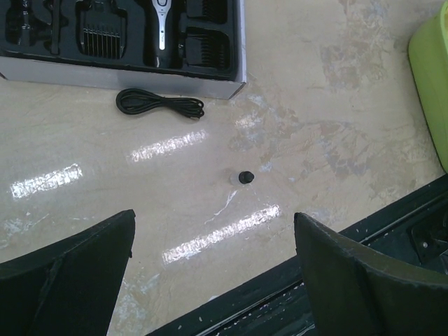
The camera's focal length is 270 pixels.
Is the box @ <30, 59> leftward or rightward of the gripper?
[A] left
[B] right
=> A
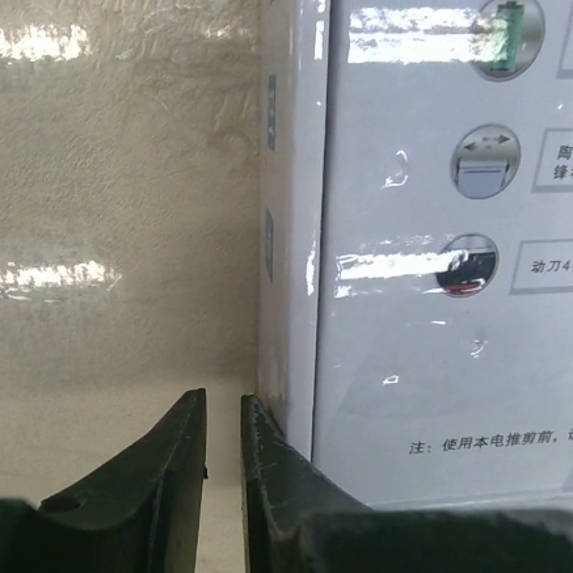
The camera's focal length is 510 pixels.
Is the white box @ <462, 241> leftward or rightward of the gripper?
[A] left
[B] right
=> B
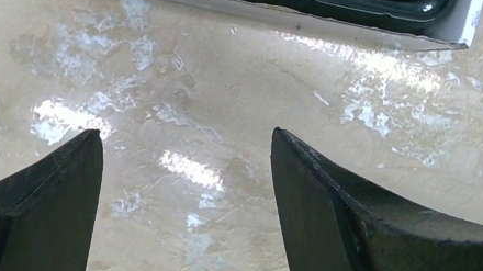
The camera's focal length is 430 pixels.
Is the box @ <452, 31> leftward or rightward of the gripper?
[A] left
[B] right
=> B
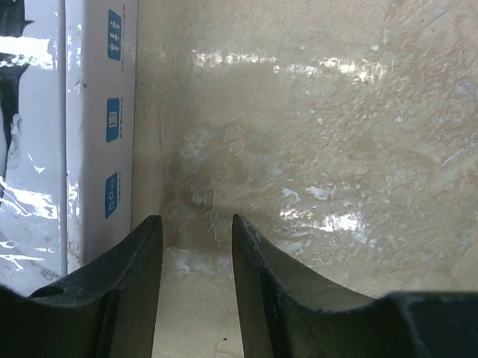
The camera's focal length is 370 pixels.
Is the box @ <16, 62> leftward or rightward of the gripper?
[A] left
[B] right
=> A
